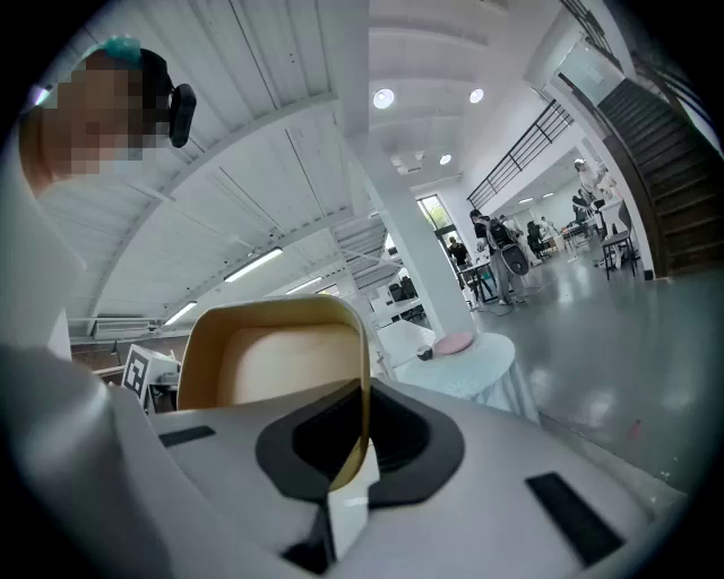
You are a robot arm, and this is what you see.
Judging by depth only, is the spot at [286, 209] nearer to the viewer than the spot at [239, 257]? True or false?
True

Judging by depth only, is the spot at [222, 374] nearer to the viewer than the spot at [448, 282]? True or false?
True

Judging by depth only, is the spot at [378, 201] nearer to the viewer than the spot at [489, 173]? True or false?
True

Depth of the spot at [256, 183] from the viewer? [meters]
Roughly 1.55m

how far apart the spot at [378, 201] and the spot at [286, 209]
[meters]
Roughly 1.63m

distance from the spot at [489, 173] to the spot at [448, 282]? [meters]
Roughly 6.72m

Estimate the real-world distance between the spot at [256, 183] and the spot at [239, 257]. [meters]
Roughly 1.61m

